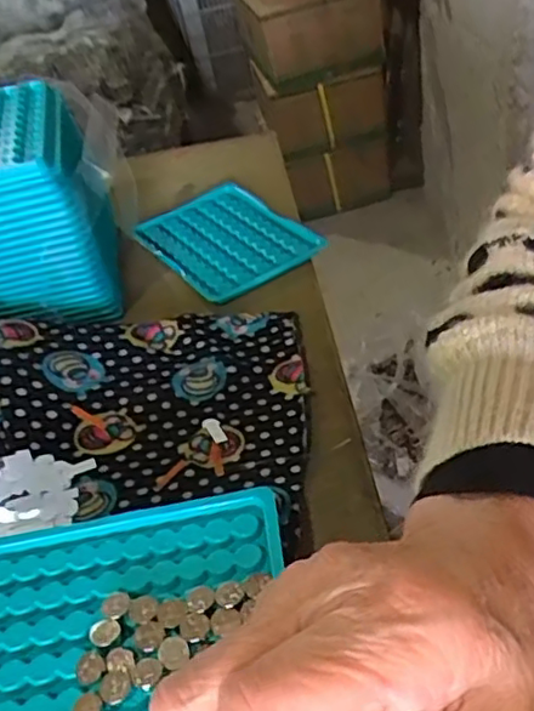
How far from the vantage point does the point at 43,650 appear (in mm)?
270

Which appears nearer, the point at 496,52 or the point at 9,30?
the point at 496,52

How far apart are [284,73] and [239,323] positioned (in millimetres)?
1459

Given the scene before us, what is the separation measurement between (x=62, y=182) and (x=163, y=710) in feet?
1.050

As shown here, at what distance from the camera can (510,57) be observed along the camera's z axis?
4.091ft

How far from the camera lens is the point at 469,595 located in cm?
16.0

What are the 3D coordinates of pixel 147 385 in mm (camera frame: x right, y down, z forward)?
(-66, 17, 406)

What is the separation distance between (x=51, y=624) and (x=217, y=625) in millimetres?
69

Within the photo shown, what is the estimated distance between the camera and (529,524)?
21.3cm

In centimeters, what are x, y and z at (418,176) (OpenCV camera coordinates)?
(44.2, -51.8, 210.8)

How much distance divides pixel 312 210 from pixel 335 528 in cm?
170.8

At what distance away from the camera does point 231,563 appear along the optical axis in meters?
0.284

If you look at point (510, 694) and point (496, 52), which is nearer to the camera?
point (510, 694)

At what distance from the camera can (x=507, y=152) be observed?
4.505 feet

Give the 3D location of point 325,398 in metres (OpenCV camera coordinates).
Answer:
(0.032, 0.024, 0.389)

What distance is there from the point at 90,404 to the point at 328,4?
151.3cm

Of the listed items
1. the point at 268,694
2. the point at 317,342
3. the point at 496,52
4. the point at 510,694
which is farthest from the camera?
the point at 496,52

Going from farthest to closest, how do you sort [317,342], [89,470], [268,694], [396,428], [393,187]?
1. [393,187]
2. [396,428]
3. [317,342]
4. [89,470]
5. [268,694]

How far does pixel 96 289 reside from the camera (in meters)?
0.463

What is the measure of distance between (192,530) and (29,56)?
63.77 inches

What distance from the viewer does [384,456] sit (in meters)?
1.070

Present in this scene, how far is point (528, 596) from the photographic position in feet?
0.596
